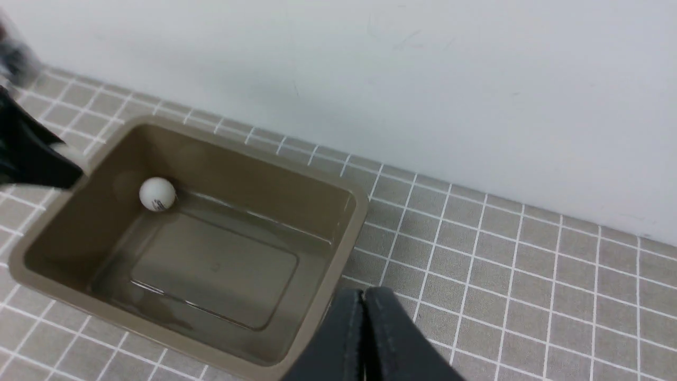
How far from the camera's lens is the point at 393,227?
1.961 ft

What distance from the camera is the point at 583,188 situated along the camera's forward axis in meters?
0.56

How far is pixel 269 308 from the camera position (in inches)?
20.85

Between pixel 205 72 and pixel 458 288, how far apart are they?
1.350ft

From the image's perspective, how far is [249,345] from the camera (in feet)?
1.66

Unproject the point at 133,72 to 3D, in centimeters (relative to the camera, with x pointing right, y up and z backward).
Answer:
(-29.7, 17.6, -66.6)

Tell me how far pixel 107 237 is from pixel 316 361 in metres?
0.53

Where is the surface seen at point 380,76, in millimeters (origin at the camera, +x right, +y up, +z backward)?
(35, 133, -521)

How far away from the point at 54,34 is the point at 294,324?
0.51 metres

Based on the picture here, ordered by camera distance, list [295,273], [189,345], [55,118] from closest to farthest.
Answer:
[189,345]
[295,273]
[55,118]

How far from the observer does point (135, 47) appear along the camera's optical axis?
0.62 metres

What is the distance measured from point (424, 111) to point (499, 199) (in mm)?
169

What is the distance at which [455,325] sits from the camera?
0.53 metres

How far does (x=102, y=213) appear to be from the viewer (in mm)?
522

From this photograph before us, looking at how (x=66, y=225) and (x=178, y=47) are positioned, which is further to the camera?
(x=178, y=47)

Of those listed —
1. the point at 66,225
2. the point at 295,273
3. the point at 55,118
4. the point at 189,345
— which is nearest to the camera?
the point at 189,345

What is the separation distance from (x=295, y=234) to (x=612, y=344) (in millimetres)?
372

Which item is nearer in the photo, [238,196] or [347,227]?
[347,227]

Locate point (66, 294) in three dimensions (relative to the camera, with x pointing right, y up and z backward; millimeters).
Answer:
(-258, -87, -440)

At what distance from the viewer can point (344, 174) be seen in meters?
0.64

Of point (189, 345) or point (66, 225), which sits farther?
point (66, 225)

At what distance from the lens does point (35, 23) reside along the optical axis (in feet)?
2.12

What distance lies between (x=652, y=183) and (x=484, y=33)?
0.26 meters
